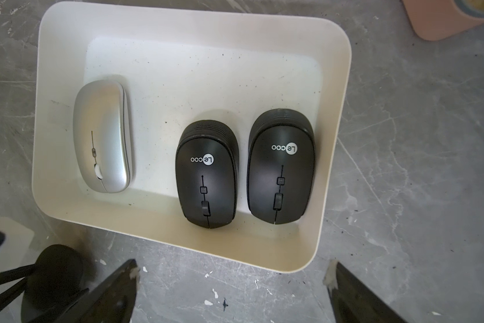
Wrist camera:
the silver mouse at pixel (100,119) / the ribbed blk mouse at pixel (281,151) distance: 18 centimetres
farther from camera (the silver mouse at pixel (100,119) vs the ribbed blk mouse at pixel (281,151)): the silver mouse
